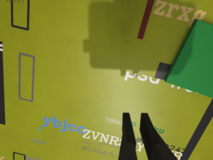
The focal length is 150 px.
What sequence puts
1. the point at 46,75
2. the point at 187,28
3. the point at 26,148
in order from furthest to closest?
1. the point at 26,148
2. the point at 46,75
3. the point at 187,28

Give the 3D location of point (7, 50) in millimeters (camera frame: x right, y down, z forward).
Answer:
(-128, -39, 194)

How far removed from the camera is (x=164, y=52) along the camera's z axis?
0.18m

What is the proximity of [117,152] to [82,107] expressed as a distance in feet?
0.31

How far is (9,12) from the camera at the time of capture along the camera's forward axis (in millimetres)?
177

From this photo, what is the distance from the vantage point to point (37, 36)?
184 millimetres

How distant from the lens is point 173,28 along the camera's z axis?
0.17 metres

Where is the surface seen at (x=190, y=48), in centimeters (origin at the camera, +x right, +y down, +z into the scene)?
(9.3, -3.5, 16.5)

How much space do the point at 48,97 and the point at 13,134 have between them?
9.9 centimetres

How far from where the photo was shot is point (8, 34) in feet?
0.61

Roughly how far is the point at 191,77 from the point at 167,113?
0.193 ft

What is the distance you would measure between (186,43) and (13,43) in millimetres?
208

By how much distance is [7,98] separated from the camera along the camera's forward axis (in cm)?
22.0

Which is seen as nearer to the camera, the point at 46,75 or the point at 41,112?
the point at 46,75

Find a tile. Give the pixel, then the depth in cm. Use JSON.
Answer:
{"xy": [195, 61], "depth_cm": 16.9}

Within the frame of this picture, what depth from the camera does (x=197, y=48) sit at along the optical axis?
6.47 inches

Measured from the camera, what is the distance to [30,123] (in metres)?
0.23
